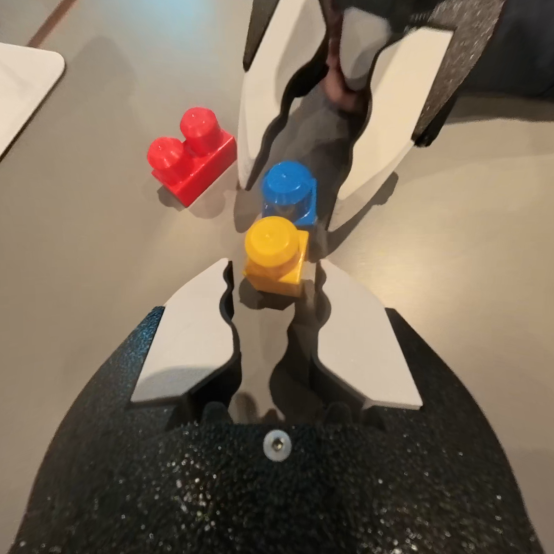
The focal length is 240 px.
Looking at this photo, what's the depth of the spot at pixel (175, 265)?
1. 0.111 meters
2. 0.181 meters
2
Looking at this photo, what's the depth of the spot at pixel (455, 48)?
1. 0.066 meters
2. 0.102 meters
2
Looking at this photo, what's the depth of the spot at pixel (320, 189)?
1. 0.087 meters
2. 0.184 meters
2
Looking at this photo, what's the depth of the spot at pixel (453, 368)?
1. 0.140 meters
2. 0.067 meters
1
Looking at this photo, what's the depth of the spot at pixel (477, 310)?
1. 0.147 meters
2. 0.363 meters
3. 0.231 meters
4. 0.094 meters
1
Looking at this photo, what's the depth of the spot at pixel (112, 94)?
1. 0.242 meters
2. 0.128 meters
1
